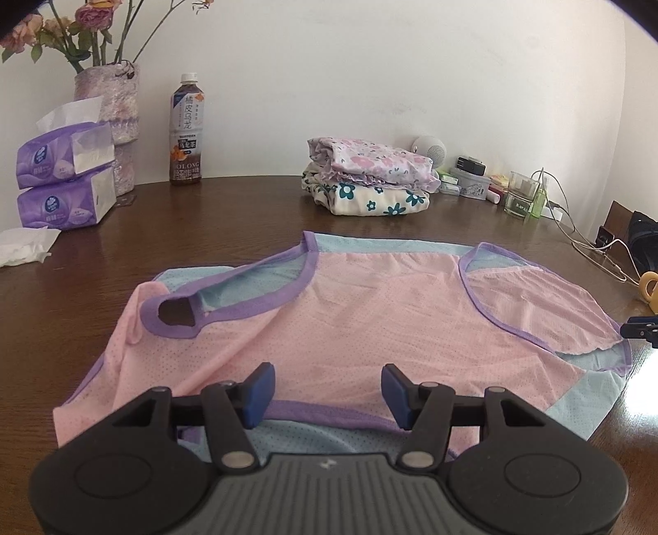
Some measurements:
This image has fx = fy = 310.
depth at the surface at (282, 312): 21.9 centimetres
the surface at (554, 321) or the surface at (186, 326) in front: the surface at (186, 326)
depth order the surface at (253, 303) vs the surface at (97, 368) - farther: the surface at (253, 303)
the surface at (97, 368) → the surface at (186, 326) length: 6.8 centimetres
dist the surface at (311, 443) to the surface at (123, 334): 13.4 centimetres
more remote of the surface at (123, 334) and the surface at (311, 443): the surface at (123, 334)
